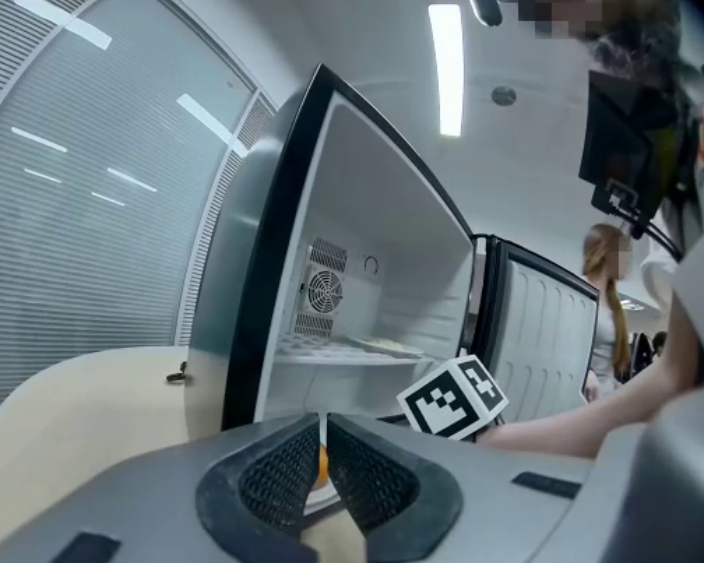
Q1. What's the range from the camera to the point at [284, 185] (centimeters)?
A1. 12.8 cm

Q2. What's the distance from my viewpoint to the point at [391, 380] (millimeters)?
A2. 432 mm

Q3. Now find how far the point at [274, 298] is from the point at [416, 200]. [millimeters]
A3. 251 mm

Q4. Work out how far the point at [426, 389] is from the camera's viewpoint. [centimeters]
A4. 17.6 cm

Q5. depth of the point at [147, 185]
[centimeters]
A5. 67.7 cm

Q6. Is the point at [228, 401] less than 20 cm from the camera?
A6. yep

